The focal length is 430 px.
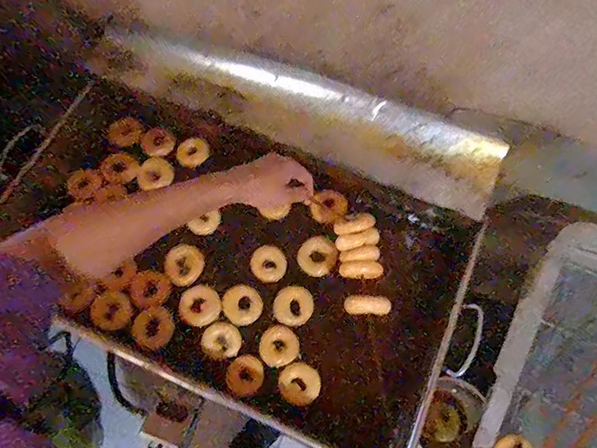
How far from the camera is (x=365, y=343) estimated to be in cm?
79.8

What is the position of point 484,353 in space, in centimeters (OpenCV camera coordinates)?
(32.0, 22.3, 72.4)

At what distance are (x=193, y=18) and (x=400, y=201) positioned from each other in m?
0.513

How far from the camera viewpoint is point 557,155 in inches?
30.04

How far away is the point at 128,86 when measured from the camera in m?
0.863

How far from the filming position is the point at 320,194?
91.4cm

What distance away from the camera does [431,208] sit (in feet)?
2.748

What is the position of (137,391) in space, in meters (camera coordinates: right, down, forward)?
(-0.322, 0.336, 0.857)

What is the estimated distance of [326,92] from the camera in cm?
83.2

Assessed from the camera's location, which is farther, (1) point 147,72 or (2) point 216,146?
(2) point 216,146

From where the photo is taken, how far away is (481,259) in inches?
30.75

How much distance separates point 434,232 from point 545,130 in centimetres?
26.1

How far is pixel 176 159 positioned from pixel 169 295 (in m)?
0.307

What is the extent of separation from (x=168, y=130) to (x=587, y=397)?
3.184 feet

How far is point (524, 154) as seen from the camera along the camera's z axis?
0.777 m

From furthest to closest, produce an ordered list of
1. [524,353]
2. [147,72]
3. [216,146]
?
[216,146] → [147,72] → [524,353]

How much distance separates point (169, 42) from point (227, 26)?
4.58 inches

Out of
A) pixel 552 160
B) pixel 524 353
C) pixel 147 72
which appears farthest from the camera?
pixel 147 72

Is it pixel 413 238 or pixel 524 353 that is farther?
pixel 413 238

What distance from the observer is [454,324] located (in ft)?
2.346

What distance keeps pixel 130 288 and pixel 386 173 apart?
0.548 metres

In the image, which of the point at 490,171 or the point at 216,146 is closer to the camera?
the point at 490,171

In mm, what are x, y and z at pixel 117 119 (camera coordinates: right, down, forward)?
(-372, -214, 901)
